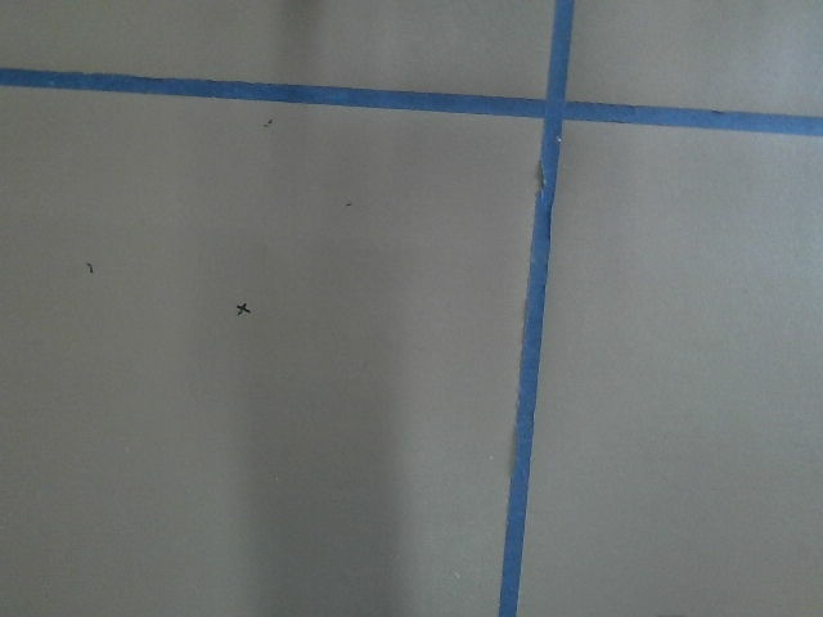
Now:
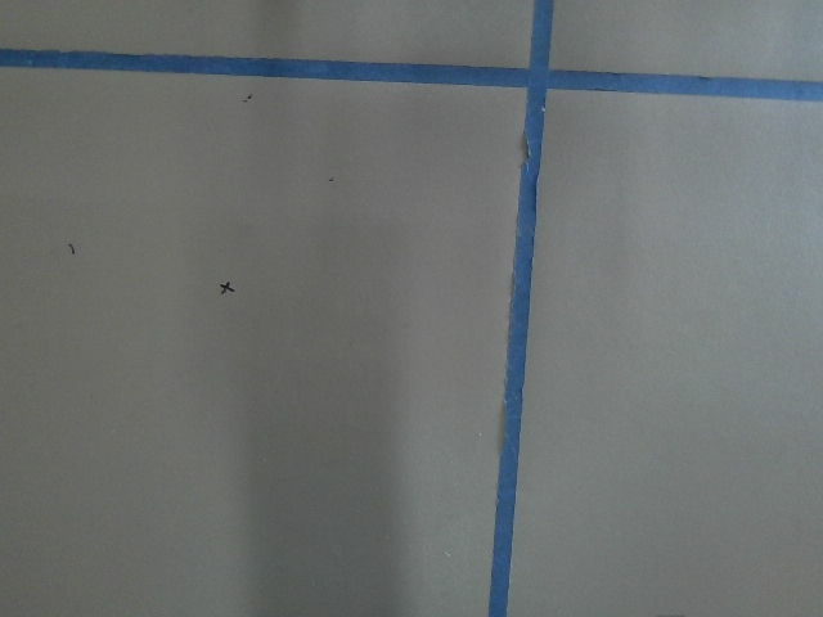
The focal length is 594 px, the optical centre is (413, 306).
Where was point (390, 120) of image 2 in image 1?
[408, 147]
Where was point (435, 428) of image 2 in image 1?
[447, 450]
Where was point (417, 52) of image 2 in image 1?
[436, 81]
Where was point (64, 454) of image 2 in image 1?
[80, 470]
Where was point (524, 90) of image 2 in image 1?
[540, 121]
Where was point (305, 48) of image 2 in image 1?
[325, 75]
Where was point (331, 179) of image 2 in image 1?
[349, 204]
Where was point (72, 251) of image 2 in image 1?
[90, 270]
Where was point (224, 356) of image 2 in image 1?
[240, 376]
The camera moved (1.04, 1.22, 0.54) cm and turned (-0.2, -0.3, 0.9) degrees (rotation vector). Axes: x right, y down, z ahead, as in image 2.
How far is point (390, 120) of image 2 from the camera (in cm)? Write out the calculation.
In image 1: (408, 147)
Lens distortion: small
With the camera's turn undone = (408, 147) rotated by (0.2, 0.3, -0.9) degrees = (409, 145)
Disparity in y = 145 − 120 = 25 px
Pixels from centre = 145 − 306 = -161 px
Depth = (focal length × move down − pixels from centre × move ahead) ÷ disparity = (594 × 1.22 − (-161) × 0.54) ÷ 25 = (724.68 − (-86.94)) ÷ 25 = 811.62 ÷ 25 = 32.5 cm
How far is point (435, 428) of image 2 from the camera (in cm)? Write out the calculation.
In image 1: (447, 450)
Lens distortion: small
With the camera's turn undone = (447, 450) rotated by (0.2, 0.3, -0.9) degrees = (452, 447)
Disparity in y = 447 − 428 = 19 px
Pixels from centre = 447 − 306 = 141 px
Depth = (focal length × move down − pixels from centre × move ahead) ÷ disparity = (594 × 1.22 − 141 × 0.54) ÷ 19 = (724.68 − 76.14) ÷ 19 = 648.54 ÷ 19 = 34.1 cm
